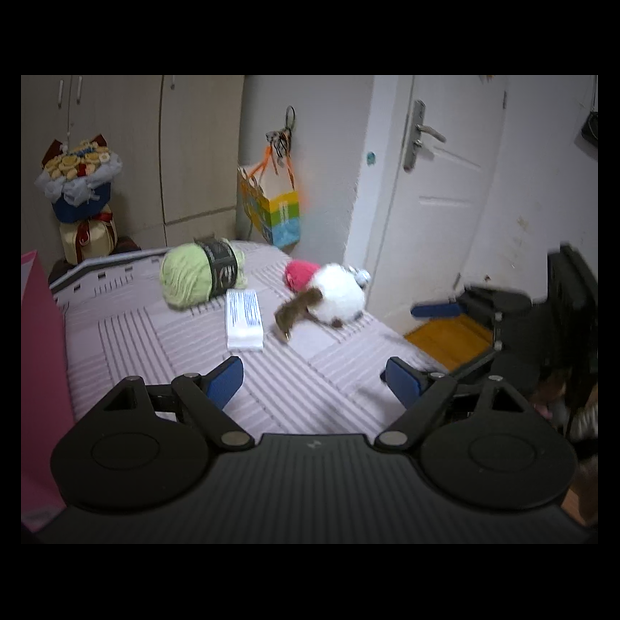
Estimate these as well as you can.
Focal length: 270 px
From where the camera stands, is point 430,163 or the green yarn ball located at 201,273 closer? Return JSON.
{"result": "green yarn ball located at 201,273"}
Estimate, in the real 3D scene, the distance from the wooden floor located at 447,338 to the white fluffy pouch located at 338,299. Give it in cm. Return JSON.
{"result_cm": 129.1}
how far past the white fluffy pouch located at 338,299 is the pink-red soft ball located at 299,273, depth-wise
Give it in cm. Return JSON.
{"result_cm": 7.1}
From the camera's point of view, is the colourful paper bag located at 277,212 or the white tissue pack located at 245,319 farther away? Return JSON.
{"result": "colourful paper bag"}
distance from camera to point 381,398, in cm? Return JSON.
{"result_cm": 26.0}
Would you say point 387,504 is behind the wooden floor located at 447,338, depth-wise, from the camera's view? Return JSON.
{"result": false}
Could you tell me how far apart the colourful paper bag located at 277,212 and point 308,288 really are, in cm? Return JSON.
{"result_cm": 51.8}
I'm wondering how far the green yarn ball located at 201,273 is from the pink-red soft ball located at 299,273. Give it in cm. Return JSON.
{"result_cm": 14.2}
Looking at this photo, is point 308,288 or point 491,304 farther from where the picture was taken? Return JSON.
{"result": "point 308,288"}
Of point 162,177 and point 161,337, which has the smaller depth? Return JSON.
{"result": "point 161,337"}
